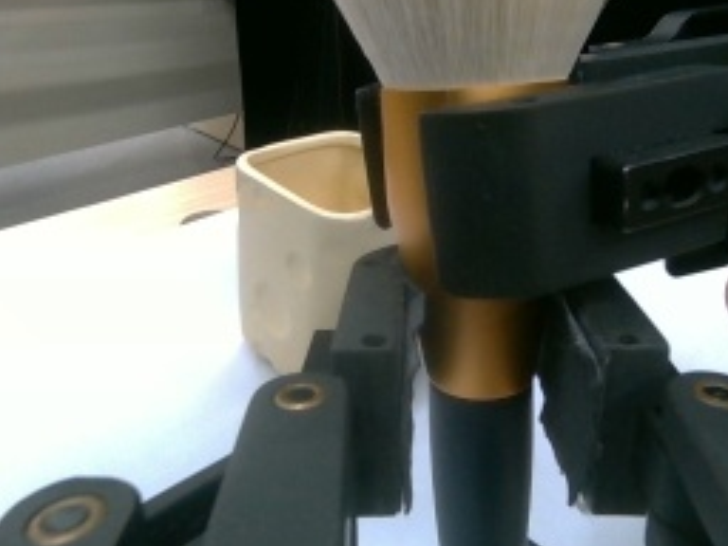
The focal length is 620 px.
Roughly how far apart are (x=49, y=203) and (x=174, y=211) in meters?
1.31

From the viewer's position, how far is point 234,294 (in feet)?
1.27

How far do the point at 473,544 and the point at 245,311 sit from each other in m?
0.24

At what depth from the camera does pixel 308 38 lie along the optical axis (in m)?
1.18

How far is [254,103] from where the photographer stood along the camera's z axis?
53.39 inches

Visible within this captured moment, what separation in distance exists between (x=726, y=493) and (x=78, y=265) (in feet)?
1.33

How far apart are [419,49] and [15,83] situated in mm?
1553

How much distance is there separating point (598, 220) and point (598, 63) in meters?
0.07

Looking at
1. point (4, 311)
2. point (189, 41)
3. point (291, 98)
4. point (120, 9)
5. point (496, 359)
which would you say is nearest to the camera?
point (496, 359)

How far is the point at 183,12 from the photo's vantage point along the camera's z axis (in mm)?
1589

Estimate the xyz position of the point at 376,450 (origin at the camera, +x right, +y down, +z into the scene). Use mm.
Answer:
(2, 22, 77)

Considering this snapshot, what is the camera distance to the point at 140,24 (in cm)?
152.0

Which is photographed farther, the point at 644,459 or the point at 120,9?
the point at 120,9

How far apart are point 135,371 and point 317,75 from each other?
0.99 meters

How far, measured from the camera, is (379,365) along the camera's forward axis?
73 mm

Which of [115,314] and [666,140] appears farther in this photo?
[115,314]

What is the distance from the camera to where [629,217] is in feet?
0.20

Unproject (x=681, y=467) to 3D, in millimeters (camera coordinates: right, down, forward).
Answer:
(32, 20, 61)

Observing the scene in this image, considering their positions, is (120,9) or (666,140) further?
(120,9)

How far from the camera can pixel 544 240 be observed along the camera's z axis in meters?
0.06

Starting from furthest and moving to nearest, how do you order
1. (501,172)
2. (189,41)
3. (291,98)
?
(189,41), (291,98), (501,172)

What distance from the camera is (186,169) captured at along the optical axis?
1921 mm

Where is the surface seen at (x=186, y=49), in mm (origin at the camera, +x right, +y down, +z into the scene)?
(-460, -585, 1642)
